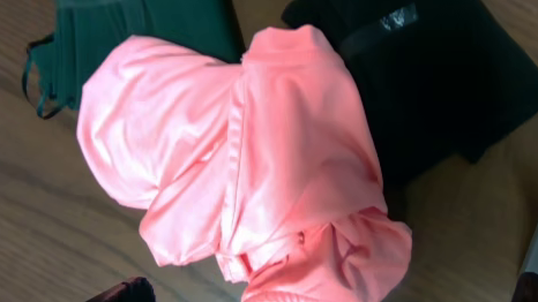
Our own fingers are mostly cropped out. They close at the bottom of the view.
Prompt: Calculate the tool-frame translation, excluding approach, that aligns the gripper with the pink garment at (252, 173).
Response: It's 43 mm left and 33 mm down in the gripper's frame.

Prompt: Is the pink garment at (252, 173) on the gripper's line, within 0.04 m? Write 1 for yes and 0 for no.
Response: 0

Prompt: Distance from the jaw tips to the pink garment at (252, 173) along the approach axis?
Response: I'd say 128 mm.

